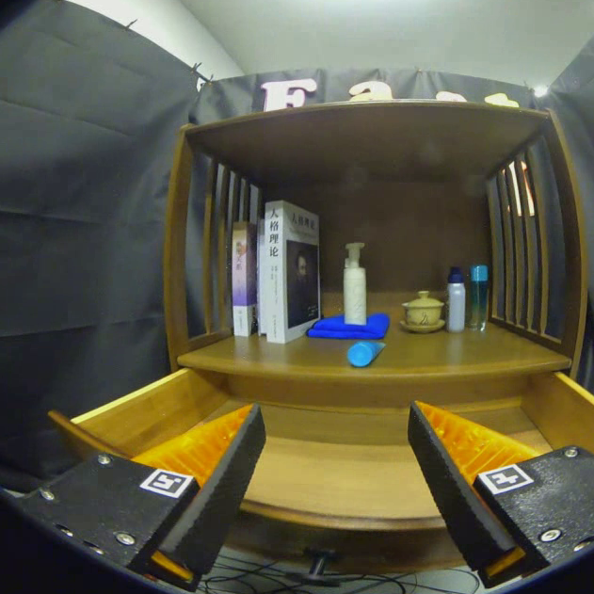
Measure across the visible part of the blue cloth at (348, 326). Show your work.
Actual span ≈ 13.6 cm
Edges: (313, 326), (389, 326)
Apparent span = 389 - 313 = 76 px
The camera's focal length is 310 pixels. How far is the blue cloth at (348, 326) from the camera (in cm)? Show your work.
Depth = focal length · actual span / apparent span = 310 · 13.6 / 76 = 55.5 cm
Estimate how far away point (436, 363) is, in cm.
35.8
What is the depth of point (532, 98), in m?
1.124
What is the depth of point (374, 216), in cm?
68.1
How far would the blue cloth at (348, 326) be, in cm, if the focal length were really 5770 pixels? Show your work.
Depth = focal length · actual span / apparent span = 5770 · 13.6 / 76 = 1032.5 cm
